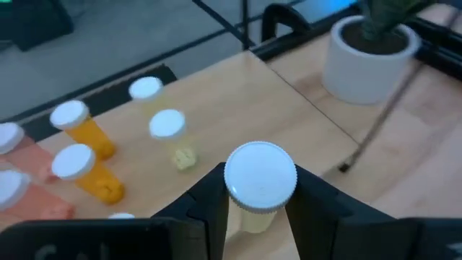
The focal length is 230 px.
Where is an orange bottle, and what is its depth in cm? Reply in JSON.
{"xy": [27, 202], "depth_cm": 16.2}
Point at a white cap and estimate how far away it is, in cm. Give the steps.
Pixel: (260, 170)
Edges: (224, 177), (297, 177)
Size in the image = 297 - 224 = 73 px
Physical size ≈ 2.6 cm
Depth = focal length · physical size / size in the image = 230 · 2.6 / 73 = 8.2 cm
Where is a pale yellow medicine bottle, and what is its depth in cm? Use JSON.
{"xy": [167, 123], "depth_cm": 17.5}
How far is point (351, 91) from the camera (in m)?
0.30
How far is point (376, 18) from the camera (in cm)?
25.2
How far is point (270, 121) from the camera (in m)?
0.25
